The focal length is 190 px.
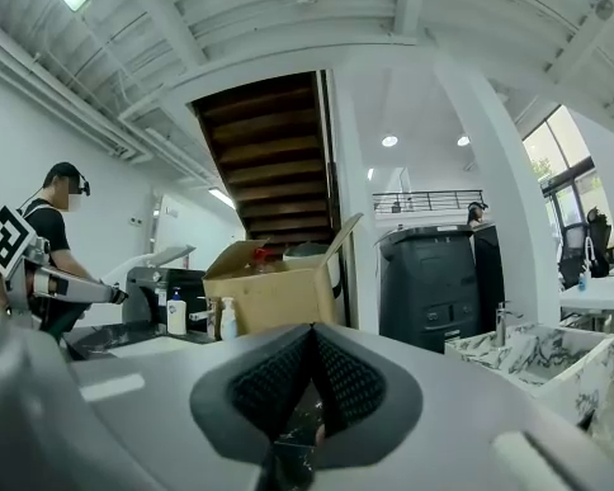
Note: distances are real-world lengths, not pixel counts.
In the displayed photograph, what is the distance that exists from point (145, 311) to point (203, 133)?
5.712ft

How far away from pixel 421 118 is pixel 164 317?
11.955 ft

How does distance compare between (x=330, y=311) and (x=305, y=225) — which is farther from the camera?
(x=305, y=225)

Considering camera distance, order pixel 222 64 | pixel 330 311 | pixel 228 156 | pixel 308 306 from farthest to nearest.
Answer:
1. pixel 228 156
2. pixel 222 64
3. pixel 330 311
4. pixel 308 306

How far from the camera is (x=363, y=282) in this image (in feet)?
2.97

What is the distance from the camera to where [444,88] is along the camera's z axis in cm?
98.0

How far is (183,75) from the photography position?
1.08 meters

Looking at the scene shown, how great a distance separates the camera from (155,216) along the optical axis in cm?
244.1

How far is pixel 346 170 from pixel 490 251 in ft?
3.59

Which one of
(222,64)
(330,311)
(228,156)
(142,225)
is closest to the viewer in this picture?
(330,311)

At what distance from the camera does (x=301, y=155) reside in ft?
6.48

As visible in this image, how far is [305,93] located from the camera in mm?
1432

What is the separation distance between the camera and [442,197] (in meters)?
4.66

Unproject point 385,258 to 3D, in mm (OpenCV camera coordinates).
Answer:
(484, 83, 1135)

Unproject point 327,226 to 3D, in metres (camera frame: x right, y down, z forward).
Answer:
(0.295, -0.268, 2.672)

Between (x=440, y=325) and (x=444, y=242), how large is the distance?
1.497 feet

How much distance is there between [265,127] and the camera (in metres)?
1.70

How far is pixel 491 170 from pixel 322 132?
1.47 metres

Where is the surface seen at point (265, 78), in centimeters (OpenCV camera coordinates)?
(-35.4, -135.5, 122.7)

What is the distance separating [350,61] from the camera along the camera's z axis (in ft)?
3.55

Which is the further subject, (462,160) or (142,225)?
(462,160)

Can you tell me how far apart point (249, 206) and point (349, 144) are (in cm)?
187.8

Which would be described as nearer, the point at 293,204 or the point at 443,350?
the point at 443,350
